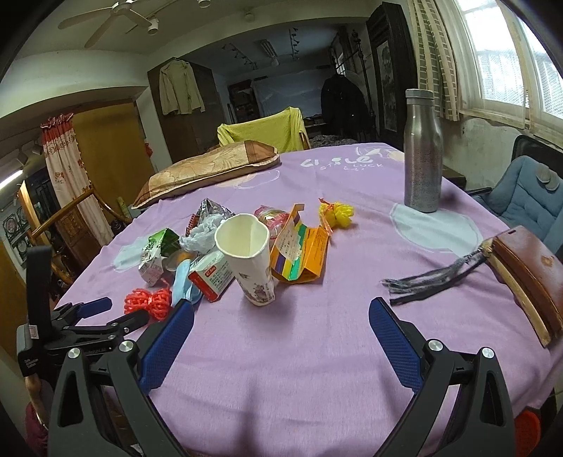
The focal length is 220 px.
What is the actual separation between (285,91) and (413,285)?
15.343 feet

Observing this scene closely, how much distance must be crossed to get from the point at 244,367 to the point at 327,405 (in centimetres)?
8.1

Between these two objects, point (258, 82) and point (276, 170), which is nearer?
point (276, 170)

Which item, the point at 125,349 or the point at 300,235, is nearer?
the point at 125,349

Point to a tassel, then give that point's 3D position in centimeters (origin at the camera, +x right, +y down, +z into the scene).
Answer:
[434, 281], at (16.9, 4.7, 19.5)

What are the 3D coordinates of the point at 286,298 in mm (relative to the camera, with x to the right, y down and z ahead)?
(5, 65, 232)

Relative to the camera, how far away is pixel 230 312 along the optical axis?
230 millimetres

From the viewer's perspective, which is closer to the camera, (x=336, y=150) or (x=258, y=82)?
(x=336, y=150)

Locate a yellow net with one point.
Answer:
(335, 212)

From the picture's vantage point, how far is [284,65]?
3.39m

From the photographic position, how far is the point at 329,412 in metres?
0.12

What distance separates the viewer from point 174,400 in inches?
5.49

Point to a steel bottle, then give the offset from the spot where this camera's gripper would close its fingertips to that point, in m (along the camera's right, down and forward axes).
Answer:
(422, 150), offset (0.223, -0.178, 0.145)

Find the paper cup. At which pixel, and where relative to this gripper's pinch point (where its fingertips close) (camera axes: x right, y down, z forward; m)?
(252,258), offset (-0.027, -0.020, 0.051)

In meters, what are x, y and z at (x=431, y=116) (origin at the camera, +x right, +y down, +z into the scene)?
(0.235, -0.193, 0.241)

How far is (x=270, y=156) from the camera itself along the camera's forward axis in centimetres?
72.8

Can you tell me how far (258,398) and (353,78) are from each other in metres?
2.76

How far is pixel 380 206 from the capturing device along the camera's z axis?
353 millimetres

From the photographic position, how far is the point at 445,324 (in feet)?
0.49

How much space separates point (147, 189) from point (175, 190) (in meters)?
0.13

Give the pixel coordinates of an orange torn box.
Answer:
[302, 253]

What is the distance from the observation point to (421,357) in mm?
60
